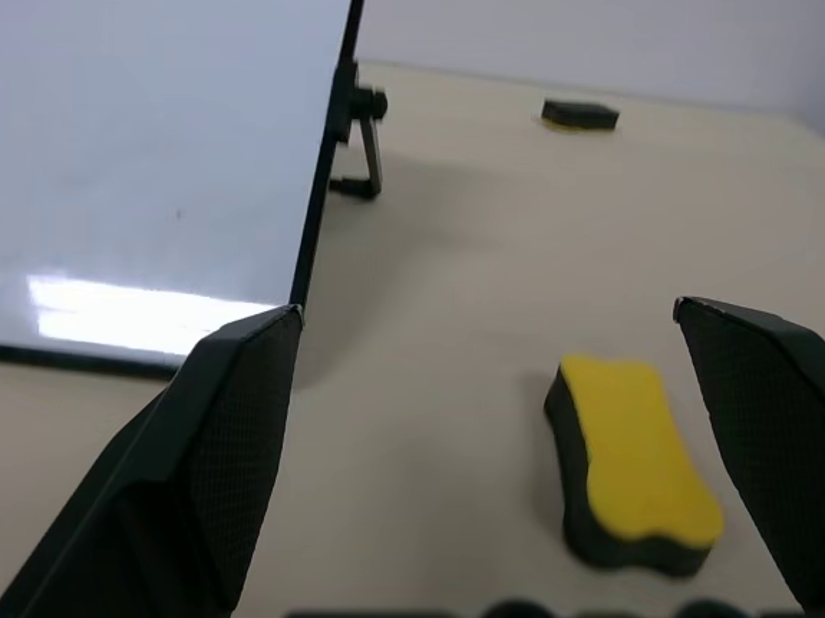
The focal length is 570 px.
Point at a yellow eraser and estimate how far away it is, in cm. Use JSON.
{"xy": [637, 504], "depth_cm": 15.6}
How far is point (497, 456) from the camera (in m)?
0.19
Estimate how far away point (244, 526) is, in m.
0.07
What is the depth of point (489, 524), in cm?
17.2
